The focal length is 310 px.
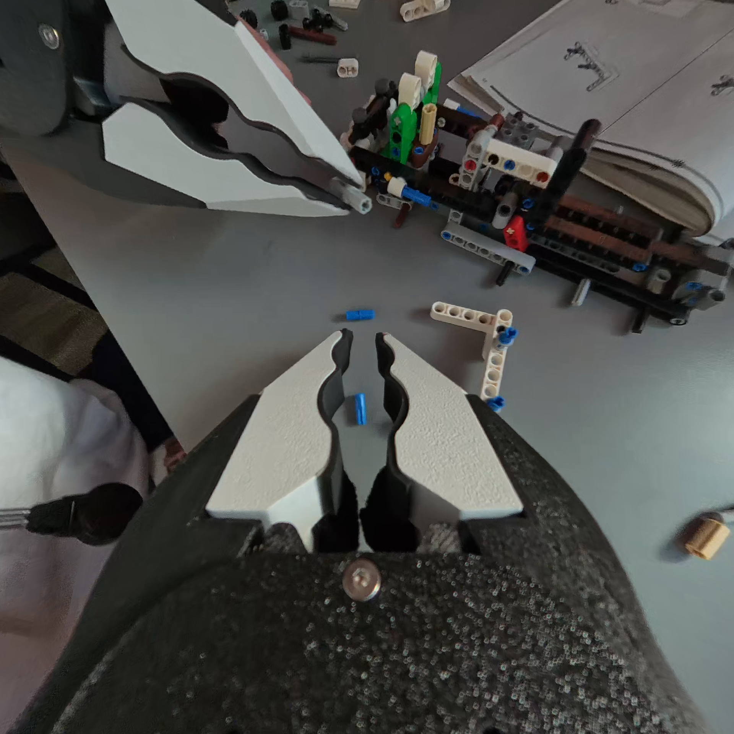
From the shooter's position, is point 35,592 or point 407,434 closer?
point 407,434

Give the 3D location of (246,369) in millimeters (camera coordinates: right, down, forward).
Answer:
(-67, 2, 171)

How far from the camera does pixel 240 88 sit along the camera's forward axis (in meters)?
0.12

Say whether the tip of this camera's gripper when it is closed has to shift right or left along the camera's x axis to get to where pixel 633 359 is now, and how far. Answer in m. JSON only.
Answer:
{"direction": "right", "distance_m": 0.140}

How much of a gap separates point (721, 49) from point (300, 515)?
361 millimetres

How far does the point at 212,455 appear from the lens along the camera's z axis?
7.6cm

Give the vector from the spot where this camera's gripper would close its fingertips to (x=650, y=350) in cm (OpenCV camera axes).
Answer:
(15.0, 0.6, 0.9)

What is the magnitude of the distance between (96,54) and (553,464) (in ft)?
0.84

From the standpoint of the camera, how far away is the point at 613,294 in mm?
168

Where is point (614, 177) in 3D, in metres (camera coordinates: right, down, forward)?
(0.148, -0.114, 0.185)

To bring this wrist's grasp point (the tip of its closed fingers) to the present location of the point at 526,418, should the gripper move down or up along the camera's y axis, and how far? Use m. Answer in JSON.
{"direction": "down", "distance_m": 0.041}

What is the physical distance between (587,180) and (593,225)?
0.05 m

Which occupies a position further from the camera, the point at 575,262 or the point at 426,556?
the point at 575,262

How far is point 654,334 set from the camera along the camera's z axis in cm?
16.4

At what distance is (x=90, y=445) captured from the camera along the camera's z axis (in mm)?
229

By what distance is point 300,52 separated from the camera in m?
0.24

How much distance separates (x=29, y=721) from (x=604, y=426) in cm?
19.7

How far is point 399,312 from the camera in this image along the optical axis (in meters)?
0.18

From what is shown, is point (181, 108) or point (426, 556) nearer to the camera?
point (426, 556)

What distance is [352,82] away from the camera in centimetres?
23.0

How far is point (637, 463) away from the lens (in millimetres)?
147

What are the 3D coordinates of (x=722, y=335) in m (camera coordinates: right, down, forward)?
(0.186, -0.017, 0.162)

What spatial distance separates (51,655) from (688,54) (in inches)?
20.14

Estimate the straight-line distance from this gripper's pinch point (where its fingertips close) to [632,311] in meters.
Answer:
0.15

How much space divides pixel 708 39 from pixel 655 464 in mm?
285

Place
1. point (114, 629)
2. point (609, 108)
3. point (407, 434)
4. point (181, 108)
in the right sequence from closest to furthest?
point (114, 629) → point (407, 434) → point (181, 108) → point (609, 108)

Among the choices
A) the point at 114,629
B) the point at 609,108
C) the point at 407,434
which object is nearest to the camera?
the point at 114,629
